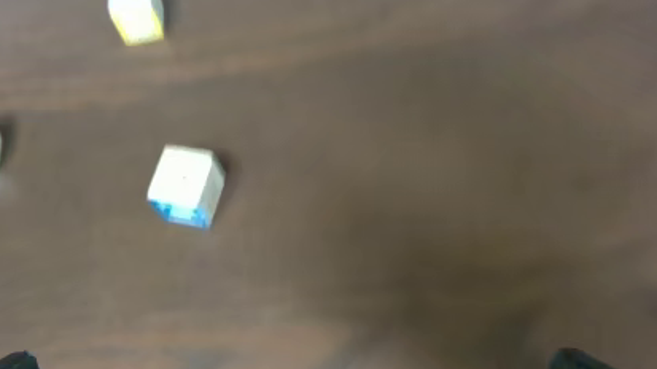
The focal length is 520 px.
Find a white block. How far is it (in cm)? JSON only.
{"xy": [186, 186], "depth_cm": 28.1}
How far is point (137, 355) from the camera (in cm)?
27.3
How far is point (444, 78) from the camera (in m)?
0.321
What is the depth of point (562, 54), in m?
0.316
